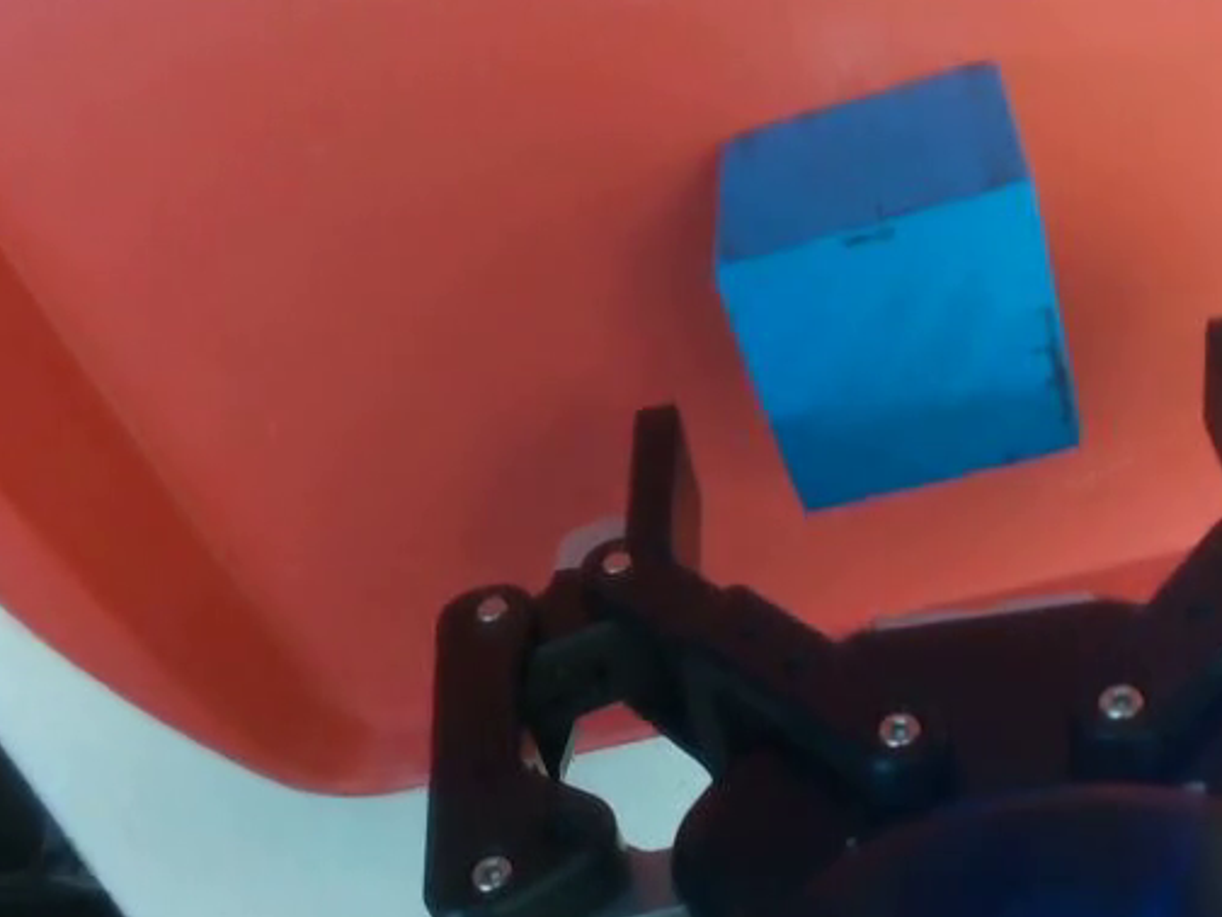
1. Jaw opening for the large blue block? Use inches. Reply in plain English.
Around 1.9 inches across.
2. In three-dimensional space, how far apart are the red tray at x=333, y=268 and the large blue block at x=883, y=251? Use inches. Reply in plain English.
4.8 inches
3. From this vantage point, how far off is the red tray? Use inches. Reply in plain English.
Depth: 11.4 inches.
